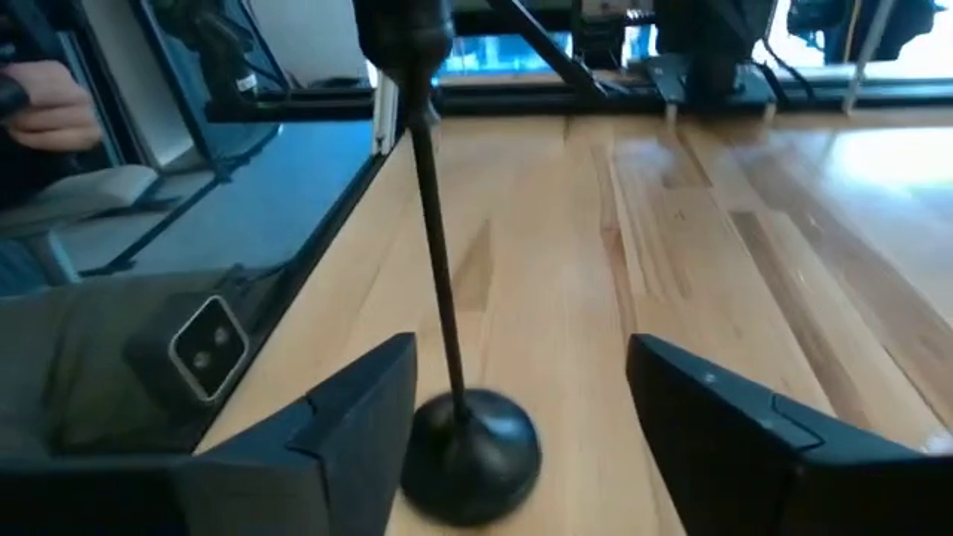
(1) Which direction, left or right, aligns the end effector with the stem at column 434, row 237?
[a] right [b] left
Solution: b
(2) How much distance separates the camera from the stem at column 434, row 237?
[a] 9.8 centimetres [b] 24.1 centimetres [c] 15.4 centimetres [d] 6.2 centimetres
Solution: c
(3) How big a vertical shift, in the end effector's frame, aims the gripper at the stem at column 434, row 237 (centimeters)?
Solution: Up: 1.1 centimetres.
